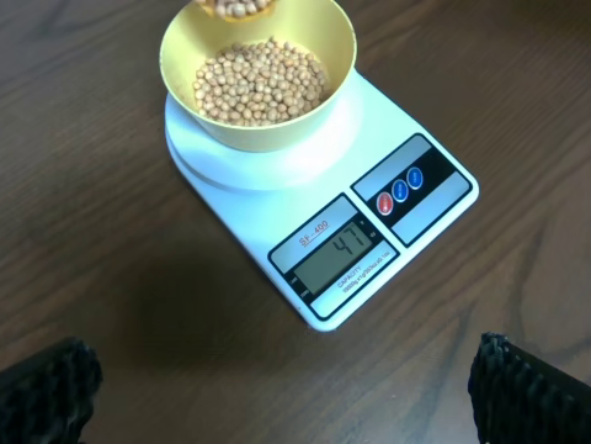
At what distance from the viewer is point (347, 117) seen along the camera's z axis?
274 millimetres

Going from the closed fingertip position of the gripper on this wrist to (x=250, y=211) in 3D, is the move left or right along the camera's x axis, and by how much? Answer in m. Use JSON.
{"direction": "left", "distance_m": 0.027}

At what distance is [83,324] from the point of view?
0.853ft

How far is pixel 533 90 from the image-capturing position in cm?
32.5

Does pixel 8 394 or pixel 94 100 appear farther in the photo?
pixel 94 100

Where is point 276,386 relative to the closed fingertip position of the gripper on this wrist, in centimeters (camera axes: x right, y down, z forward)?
(-0.9, 6.6, 14.8)

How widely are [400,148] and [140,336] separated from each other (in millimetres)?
216

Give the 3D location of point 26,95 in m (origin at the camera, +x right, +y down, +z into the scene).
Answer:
(-0.232, -0.109, 0.337)

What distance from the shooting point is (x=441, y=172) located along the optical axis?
27.8 centimetres

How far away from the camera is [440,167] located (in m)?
0.279

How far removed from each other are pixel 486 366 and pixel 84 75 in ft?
1.234

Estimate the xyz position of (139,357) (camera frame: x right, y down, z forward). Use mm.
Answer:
(-99, 86, 251)

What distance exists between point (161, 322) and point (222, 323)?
0.040m

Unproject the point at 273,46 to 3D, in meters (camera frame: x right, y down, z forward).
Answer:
(-0.016, -0.126, 0.286)

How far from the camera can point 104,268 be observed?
10.83 inches

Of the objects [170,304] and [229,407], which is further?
[170,304]

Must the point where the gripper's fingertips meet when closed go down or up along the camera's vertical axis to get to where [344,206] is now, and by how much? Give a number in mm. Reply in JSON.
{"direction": "up", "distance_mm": 44}

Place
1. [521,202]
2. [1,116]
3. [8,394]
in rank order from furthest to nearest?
1. [1,116]
2. [521,202]
3. [8,394]

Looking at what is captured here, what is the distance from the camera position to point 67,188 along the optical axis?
301 millimetres

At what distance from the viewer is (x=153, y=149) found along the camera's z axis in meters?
0.312

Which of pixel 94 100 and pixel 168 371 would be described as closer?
pixel 168 371

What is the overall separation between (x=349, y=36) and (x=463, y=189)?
126 millimetres

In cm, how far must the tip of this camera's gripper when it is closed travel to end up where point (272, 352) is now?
16.4

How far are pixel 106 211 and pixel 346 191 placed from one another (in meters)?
0.176

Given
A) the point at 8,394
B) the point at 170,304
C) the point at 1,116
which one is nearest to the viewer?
the point at 8,394

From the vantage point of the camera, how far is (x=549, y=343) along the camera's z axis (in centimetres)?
25.0

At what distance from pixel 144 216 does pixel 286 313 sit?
12.6cm
